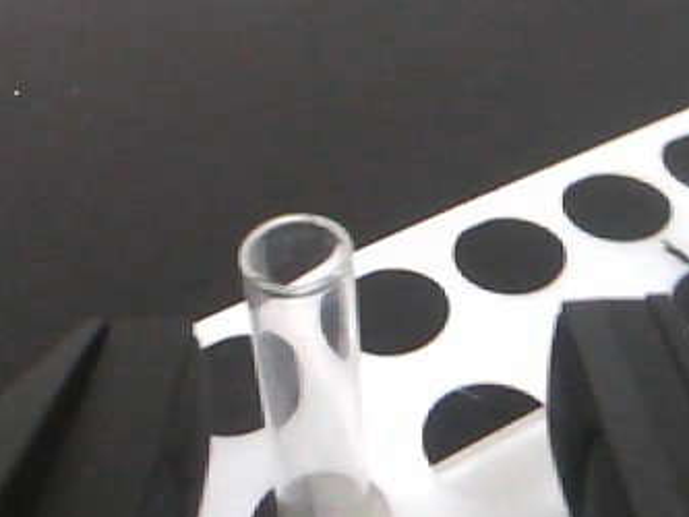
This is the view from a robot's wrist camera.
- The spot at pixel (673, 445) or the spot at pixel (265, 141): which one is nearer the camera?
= spot at pixel (673, 445)
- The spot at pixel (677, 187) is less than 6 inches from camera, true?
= No.
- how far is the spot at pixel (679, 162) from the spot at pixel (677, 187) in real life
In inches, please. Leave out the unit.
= 0.5
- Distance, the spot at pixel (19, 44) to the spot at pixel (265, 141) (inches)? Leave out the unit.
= 5.8
